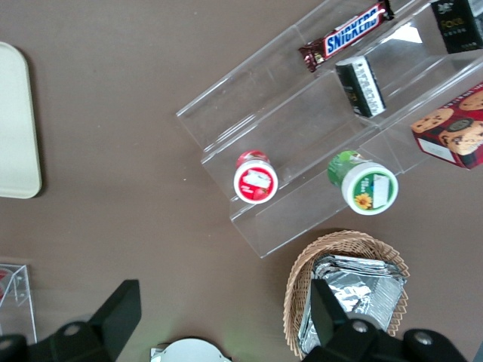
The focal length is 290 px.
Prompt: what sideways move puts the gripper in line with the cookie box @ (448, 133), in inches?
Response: 8.8 inches right.

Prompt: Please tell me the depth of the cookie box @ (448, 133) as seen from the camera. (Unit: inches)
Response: Roughly 11.9 inches.

